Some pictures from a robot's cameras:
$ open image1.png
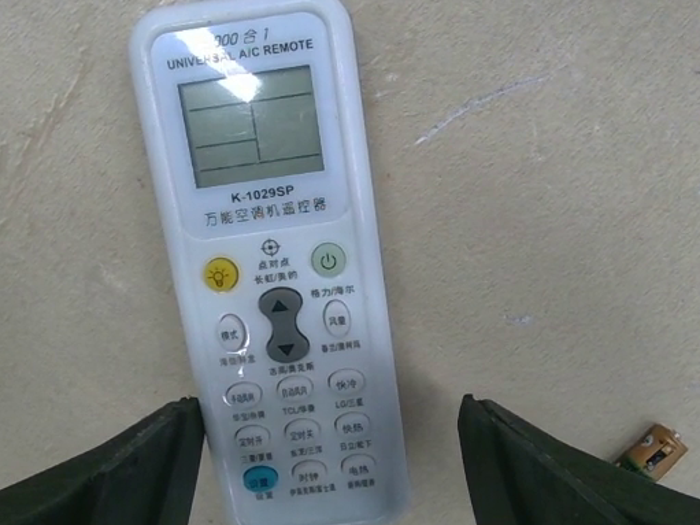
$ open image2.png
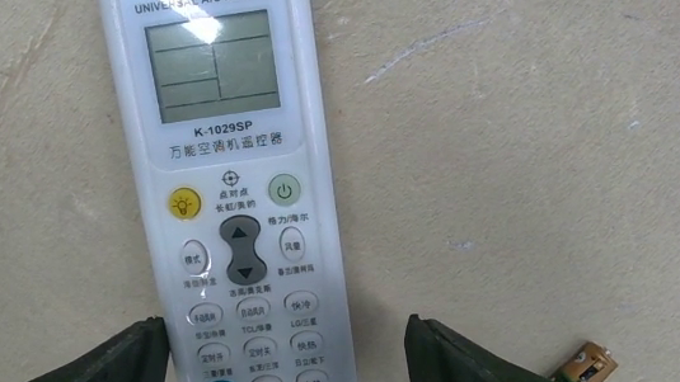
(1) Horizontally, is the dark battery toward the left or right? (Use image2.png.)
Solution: Right
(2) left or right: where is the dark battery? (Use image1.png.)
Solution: Right
